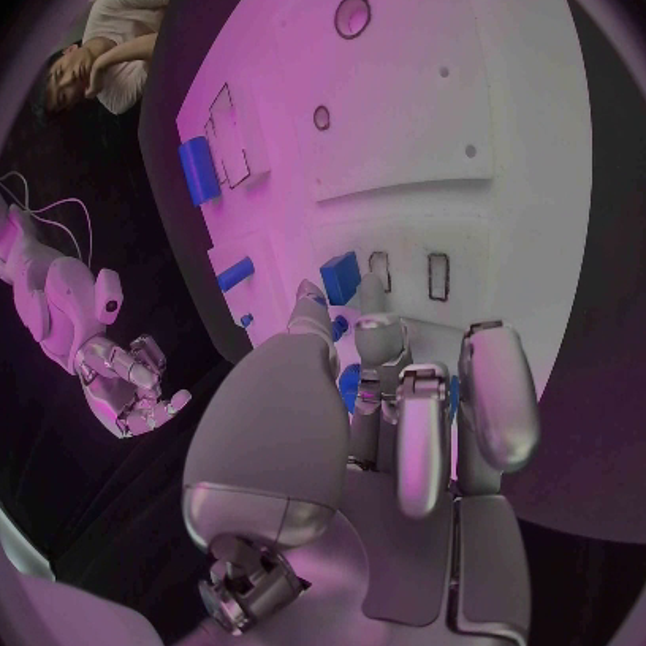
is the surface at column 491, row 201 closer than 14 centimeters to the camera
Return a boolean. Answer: True
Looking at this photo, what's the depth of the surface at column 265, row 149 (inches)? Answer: Approx. 6.1 inches.
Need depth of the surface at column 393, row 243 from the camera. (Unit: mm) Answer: Approx. 122 millimeters.
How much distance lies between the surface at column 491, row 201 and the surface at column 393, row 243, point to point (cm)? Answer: Approx. 5.8 centimeters.
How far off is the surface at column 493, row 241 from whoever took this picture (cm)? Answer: Approx. 8.7 centimeters.
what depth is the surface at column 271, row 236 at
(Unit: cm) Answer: Approx. 19.9 centimeters.
